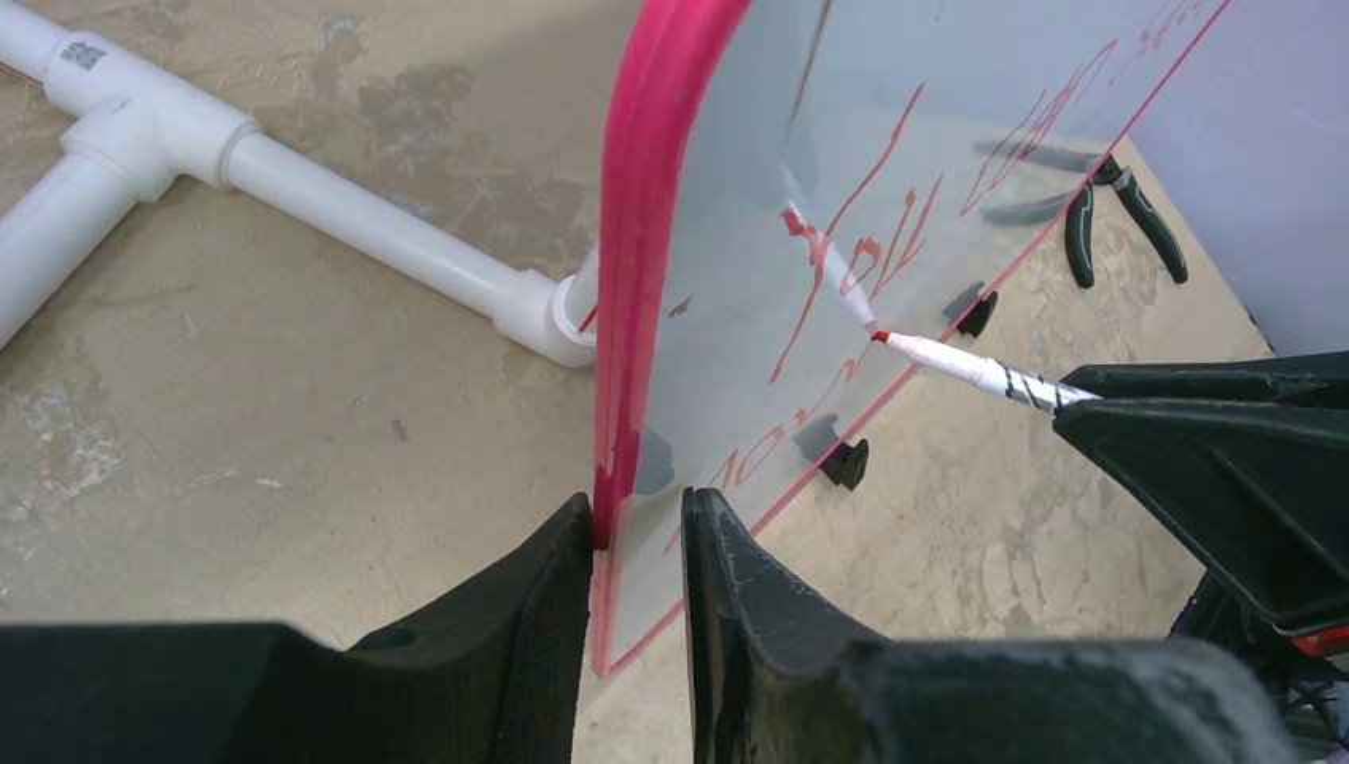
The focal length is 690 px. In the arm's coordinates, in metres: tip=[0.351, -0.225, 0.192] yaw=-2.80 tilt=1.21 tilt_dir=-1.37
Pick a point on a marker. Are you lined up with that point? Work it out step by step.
Marker: pixel (1014, 382)
Where the gripper would land if lowered straight down: (648, 500)
Offset right in the picture ≈ 0.112 m
Offset up in the picture ≈ 0.042 m
Picture right, in the arm's axes = (cos(yaw), sin(yaw)) = (cos(-2.80), sin(-2.80)) = (-0.942, -0.335)
Picture up, in the arm's axes = (-sin(yaw), cos(yaw)) = (0.335, -0.942)
Move = offset right × picture right + offset up × picture up = 0.112 × (-0.942, -0.335) + 0.042 × (0.335, -0.942) = (-0.091, -0.077) m
Goal = tip + move = (0.351, -0.225) + (-0.091, -0.077) = (0.260, -0.302) m
Distance to move = √((-0.091)² + (-0.077)²) = 0.119 m
Lined up (within 0.02 m)? 0.119 ≥ 0.02, so no
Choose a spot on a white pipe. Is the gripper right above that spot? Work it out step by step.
White pipe: pixel (77, 202)
Where the gripper would land if lowered straight down: (648, 500)
Offset right in the picture ≈ -0.179 m
Offset up in the picture ≈ 0.121 m
Picture right, in the arm's axes = (cos(yaw), sin(yaw)) = (cos(-2.80), sin(-2.80)) = (-0.942, -0.335)
Picture up, in the arm's axes = (-sin(yaw), cos(yaw)) = (0.335, -0.942)
Move = offset right × picture right + offset up × picture up = -0.179 × (-0.942, -0.335) + 0.121 × (0.335, -0.942) = (0.209, -0.054) m
Goal = tip + move = (0.351, -0.225) + (0.209, -0.054) = (0.560, -0.279) m
Distance to move = √(0.209² + (-0.054)²) = 0.216 m
Lined up (within 0.02 m)? 0.216 ≥ 0.02, so no
